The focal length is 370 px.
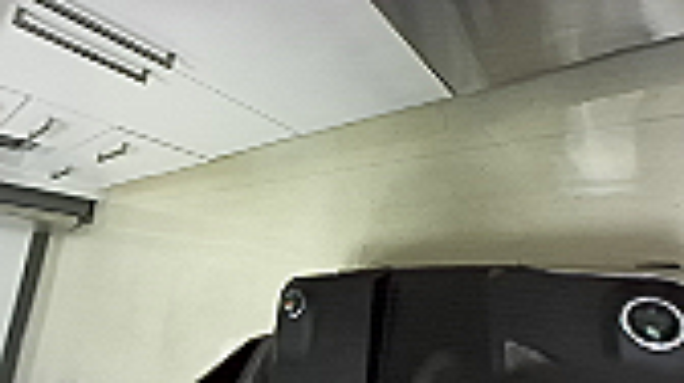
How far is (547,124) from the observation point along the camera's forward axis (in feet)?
2.558

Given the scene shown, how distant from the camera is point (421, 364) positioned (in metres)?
0.572

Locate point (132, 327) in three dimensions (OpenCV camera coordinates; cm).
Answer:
(-93.8, 61.7, 165.1)

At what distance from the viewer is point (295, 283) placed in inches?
29.27

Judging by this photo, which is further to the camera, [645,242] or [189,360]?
[189,360]

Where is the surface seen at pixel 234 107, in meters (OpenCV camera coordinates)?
(-0.277, -0.215, 0.953)

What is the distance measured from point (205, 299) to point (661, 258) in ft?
4.330

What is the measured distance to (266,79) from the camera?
0.814 m

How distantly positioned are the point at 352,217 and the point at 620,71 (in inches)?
26.72

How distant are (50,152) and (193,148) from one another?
657 millimetres

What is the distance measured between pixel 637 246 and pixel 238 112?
916mm

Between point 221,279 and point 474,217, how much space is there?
928mm

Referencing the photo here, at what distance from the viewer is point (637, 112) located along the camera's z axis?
27.25 inches

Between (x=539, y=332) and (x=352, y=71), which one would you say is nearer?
(x=539, y=332)

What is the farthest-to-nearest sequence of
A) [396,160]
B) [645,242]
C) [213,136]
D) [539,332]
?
[213,136]
[396,160]
[645,242]
[539,332]

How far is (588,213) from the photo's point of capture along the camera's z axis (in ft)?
2.310

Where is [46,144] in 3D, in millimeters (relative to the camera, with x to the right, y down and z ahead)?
(-1091, -172, 1362)

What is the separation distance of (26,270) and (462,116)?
9.274ft

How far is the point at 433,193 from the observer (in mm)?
899

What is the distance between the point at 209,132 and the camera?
1134 millimetres

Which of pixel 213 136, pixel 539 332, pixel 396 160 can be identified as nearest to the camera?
pixel 539 332

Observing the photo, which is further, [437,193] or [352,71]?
[437,193]

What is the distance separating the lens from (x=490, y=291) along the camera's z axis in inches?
20.21
